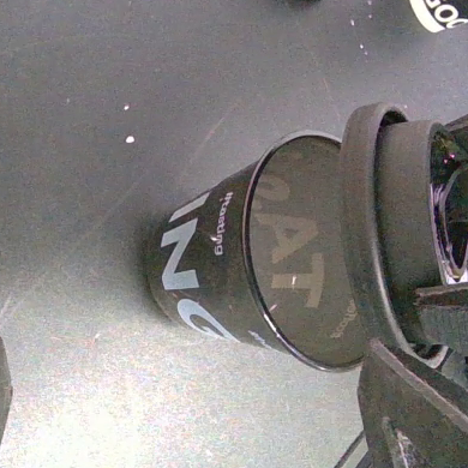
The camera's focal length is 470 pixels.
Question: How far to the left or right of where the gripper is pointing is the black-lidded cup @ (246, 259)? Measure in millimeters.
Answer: That's 19 mm right.

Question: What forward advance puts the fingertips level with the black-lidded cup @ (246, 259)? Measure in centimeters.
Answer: Roughly 5.7 cm.

